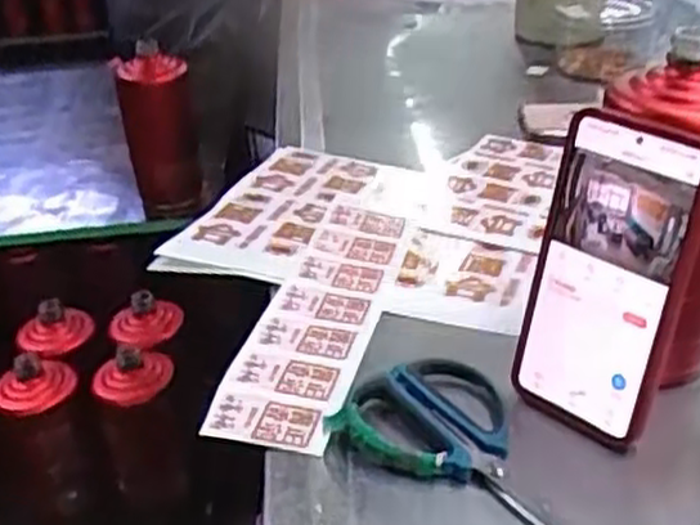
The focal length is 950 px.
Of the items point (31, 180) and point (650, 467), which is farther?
point (31, 180)

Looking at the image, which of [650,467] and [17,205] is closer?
[650,467]

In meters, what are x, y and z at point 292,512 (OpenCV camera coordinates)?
(-0.027, 0.120, 0.459)

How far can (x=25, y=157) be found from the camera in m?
1.44

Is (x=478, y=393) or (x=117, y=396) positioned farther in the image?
(x=117, y=396)

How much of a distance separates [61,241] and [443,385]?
2.448 feet

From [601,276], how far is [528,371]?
72 millimetres

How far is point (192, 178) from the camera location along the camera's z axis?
1.11m

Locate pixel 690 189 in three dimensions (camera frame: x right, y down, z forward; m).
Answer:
(0.168, -0.036, 0.463)

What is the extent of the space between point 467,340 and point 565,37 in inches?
25.62

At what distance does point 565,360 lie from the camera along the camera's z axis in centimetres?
51.8

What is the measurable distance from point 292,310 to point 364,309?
0.05 meters

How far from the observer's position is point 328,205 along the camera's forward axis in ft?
2.49

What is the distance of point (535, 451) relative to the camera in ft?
1.90

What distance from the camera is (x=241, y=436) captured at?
520 mm

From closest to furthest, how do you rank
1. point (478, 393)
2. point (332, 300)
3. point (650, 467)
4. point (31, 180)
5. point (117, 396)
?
point (650, 467)
point (478, 393)
point (332, 300)
point (117, 396)
point (31, 180)

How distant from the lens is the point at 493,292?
65.2cm

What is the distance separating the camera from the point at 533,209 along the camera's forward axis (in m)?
0.76

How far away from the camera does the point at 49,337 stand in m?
1.01

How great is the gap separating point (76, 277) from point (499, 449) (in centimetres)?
78.0

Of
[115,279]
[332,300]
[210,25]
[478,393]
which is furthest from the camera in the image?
[210,25]

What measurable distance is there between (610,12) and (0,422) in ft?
2.73

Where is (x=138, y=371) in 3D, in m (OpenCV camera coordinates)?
(-0.208, 0.107, 0.944)
